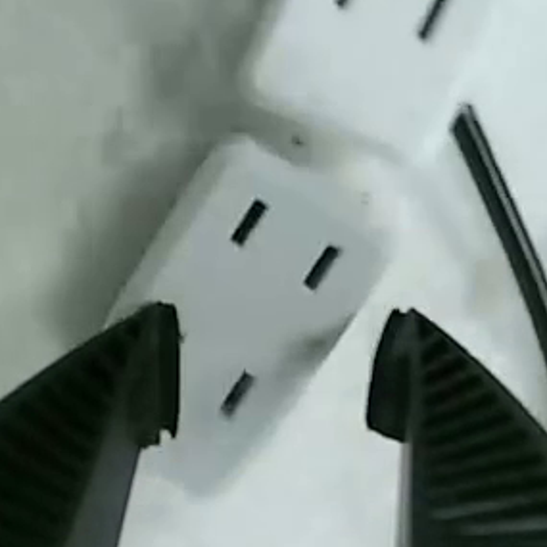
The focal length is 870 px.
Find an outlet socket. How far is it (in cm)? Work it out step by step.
Location: (263, 271)
Edges: (149, 250), (318, 363)
Size in pixels = √((318 − 149)² + (363 − 250)²) = 203 px
Actual size ≈ 3.2 cm
Distance = focal length × actual size ÷ size in pixels = 870 × 3.2 ÷ 203 = 13.7 cm
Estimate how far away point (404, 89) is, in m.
0.12
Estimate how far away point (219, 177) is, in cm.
13.5
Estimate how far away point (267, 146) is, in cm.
13.9
